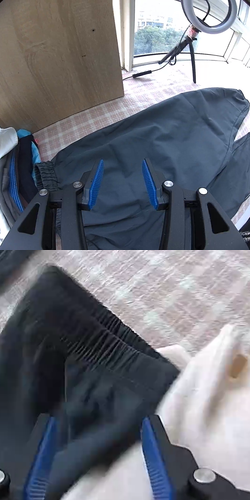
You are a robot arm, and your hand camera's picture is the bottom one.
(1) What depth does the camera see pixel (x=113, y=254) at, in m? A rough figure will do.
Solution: I'd say 0.27 meters.
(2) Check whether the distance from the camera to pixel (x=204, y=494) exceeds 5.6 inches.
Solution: no
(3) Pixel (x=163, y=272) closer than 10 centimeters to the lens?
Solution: no
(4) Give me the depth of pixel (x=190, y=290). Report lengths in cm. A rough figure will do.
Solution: It's about 24 centimeters away.
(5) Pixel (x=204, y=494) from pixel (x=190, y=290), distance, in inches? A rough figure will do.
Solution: approx 8 inches
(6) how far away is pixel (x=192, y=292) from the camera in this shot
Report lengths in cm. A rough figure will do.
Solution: That's 24 centimeters.
